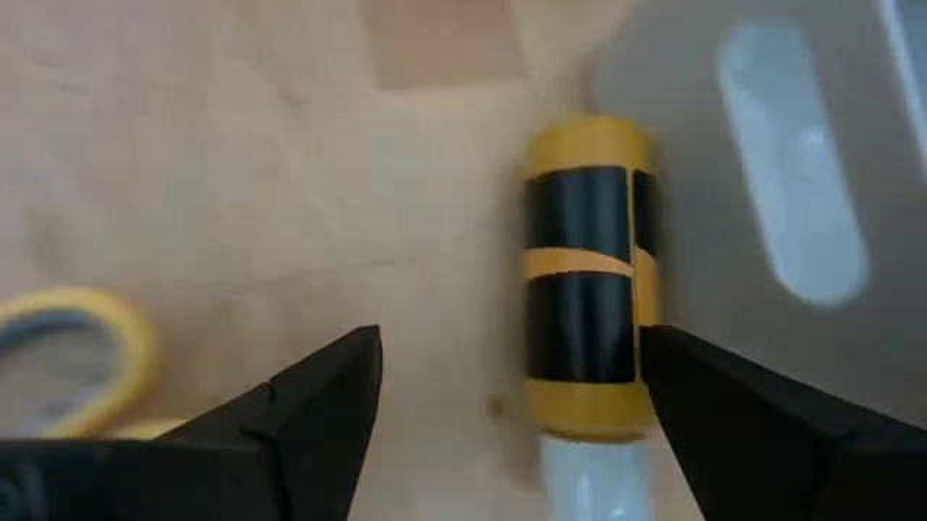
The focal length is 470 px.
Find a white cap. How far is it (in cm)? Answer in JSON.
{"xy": [597, 472], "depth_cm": 10.7}
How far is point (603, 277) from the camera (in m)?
0.10
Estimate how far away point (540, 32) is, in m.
0.14
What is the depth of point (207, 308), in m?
0.11
